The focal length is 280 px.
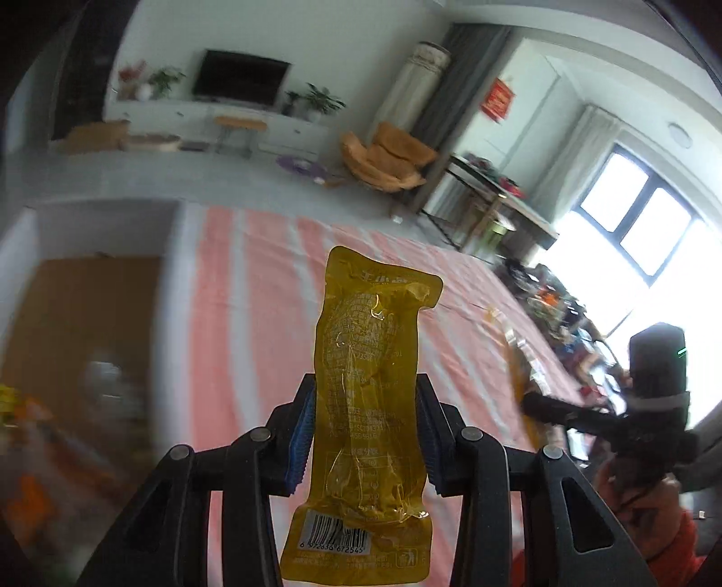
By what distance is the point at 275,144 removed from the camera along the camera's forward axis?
2.224 m

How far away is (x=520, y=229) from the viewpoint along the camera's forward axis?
2.951m

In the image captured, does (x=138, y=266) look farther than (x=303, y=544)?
Yes

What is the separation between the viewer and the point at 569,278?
104.84 inches

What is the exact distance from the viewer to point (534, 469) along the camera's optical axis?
64 millimetres

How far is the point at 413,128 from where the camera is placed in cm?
238.8

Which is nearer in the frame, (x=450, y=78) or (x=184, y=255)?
(x=184, y=255)

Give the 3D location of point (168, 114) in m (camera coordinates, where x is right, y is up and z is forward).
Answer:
(-1.755, 1.760, 1.547)

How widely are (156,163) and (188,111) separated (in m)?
0.684

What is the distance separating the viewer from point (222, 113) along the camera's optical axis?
5.859ft

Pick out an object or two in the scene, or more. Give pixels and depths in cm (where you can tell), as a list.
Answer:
- striped tablecloth [253,325]: 33.9 cm
- long yellow snack pouch [370,393]: 11.3 cm
- orange chair [384,158]: 210.3 cm
- peanut bag [519,357]
- open cardboard box [77,325]

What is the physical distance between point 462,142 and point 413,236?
109.9 centimetres

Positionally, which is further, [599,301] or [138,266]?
[599,301]

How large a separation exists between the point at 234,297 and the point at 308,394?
0.302m

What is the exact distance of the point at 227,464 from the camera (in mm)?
62

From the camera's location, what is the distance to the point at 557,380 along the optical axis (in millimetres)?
591

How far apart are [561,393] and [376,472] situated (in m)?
0.691

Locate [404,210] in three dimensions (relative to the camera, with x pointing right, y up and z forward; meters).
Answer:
(0.382, 0.959, 2.539)
